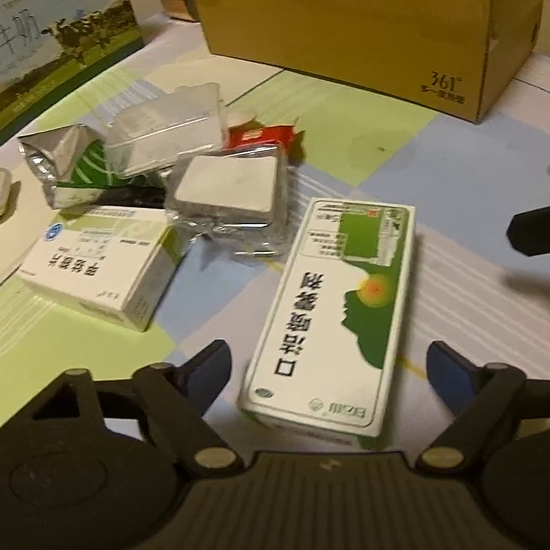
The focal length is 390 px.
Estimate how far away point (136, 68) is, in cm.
43.5
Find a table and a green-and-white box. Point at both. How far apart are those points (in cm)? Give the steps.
Table: at (441, 145), depth ≈ 26.8 cm
Green-and-white box: at (332, 308), depth ≈ 16.0 cm
Difference in the image plane ≈ 12.9 cm
Depth difference = 26.8 − 16.0 = 10.8 cm
Straight-line distance = √(difference in the image plane² + depth difference²) = √(12.9² + 10.8²) = 16.8 cm
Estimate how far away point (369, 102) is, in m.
0.313
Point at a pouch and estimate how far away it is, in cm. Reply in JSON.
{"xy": [57, 166], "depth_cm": 25.3}
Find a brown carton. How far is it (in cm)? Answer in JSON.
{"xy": [379, 20], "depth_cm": 26.0}
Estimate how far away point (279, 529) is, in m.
0.045
